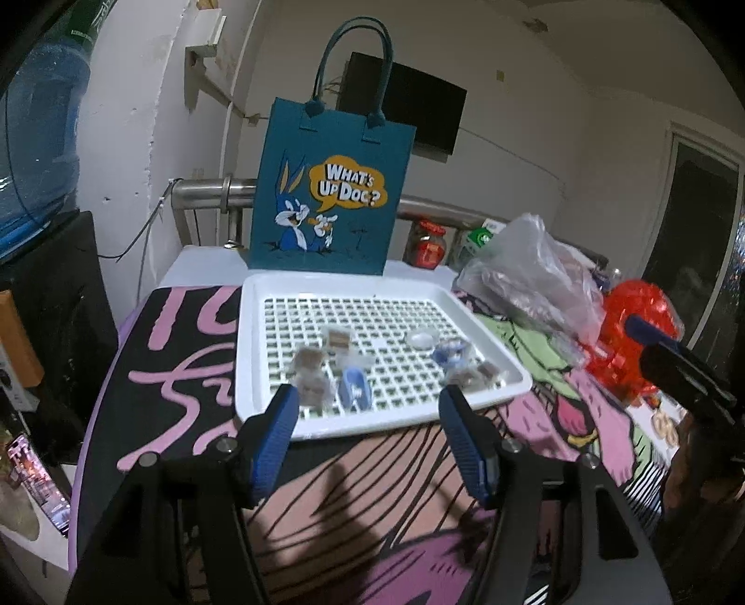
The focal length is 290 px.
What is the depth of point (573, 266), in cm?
46.6
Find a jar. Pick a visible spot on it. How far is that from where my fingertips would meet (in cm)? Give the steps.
Where the fingertips would meet: pixel (368, 389), depth ≈ 13.1 cm
Jar: pixel (425, 244), depth ≈ 61.3 cm
Forward = object depth - fingertip depth = 61.3 - 13.1 = 48.2 cm
Right of the fingertips ≈ 12.5 cm
Down from the fingertips ≈ -19.0 cm
Distance = sqrt(forward^2 + right^2 + down^2) = sqrt(48.2^2 + 12.5^2 + (-19.0)^2) = 53.3 cm
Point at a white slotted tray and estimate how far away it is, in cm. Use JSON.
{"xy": [285, 307], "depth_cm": 36.5}
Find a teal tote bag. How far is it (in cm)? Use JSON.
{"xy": [332, 171], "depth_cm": 44.7}
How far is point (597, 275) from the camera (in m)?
0.62
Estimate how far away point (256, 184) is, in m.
0.40
